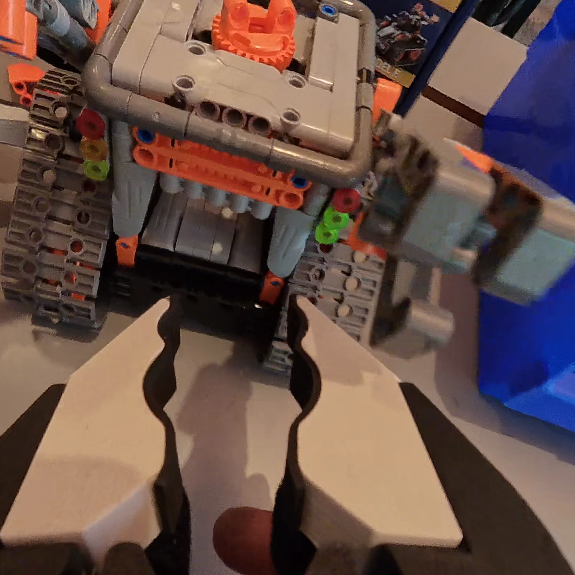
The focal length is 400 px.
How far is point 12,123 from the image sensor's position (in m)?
0.157

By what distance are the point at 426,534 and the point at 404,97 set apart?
0.292 m

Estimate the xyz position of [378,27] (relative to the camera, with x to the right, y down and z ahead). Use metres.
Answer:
(0.051, -0.156, 0.283)

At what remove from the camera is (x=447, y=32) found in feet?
0.894

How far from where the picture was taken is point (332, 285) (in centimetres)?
17.8

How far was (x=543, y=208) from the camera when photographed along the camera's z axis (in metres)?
0.071

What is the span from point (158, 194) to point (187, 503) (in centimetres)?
13.5

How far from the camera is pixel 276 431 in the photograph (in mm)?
191

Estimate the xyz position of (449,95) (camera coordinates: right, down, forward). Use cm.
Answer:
(13.5, -16.1, 40.3)

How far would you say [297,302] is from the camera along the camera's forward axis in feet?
0.417

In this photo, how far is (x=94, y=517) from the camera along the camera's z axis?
0.183 feet

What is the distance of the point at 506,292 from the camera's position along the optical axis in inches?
3.10

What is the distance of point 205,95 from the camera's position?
11.5cm

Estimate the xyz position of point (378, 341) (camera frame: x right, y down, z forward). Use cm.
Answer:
(1.8, 1.2, 8.5)
